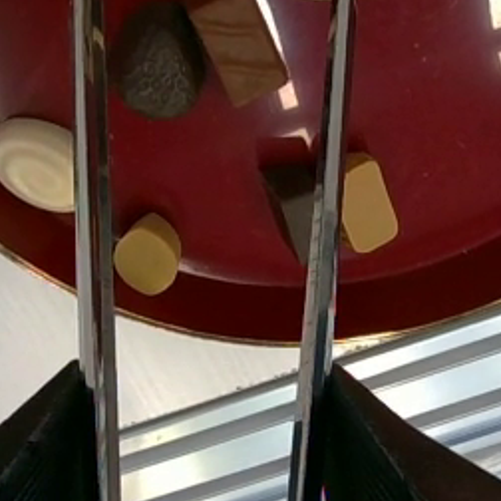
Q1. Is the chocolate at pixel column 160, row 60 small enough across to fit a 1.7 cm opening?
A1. no

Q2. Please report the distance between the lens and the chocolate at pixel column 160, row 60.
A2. Its depth is about 23 cm.

